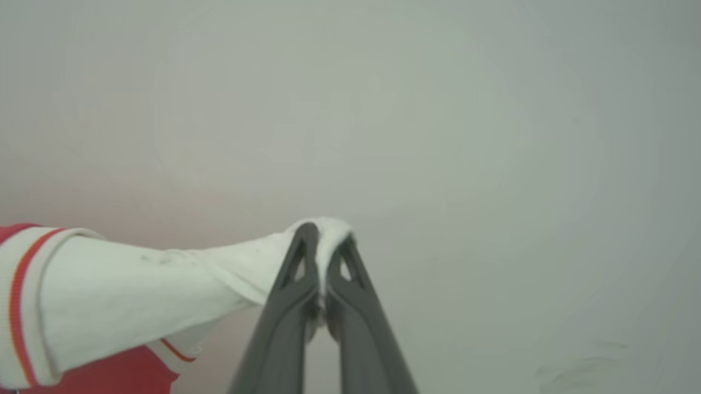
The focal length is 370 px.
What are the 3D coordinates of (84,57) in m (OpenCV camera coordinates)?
(-0.225, -0.119, 0.286)

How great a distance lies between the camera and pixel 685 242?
13.90 inches

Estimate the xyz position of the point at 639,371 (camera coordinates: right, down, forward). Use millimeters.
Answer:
(328, 198, 413)

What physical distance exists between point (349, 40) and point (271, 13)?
63 millimetres

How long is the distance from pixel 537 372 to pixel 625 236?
17.9cm

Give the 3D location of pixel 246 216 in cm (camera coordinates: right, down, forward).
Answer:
(-10.0, 1.9, 34.0)

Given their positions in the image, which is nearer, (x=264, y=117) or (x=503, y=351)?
(x=264, y=117)

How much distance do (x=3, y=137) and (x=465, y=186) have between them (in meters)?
0.43

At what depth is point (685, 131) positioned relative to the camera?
1.038 feet

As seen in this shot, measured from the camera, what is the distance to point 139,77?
11.55 inches

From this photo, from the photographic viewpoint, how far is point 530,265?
1.179 feet

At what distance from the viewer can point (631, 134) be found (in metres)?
0.32

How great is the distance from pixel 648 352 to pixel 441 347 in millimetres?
228

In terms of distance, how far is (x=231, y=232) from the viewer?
1.133 feet

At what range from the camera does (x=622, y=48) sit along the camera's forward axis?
293mm

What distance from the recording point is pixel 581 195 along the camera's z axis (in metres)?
0.34

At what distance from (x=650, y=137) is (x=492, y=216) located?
142 millimetres

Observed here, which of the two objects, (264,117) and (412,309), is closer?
(264,117)

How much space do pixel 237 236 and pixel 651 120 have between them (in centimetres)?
37.6

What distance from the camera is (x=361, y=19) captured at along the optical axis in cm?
28.2

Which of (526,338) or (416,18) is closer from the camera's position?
(416,18)
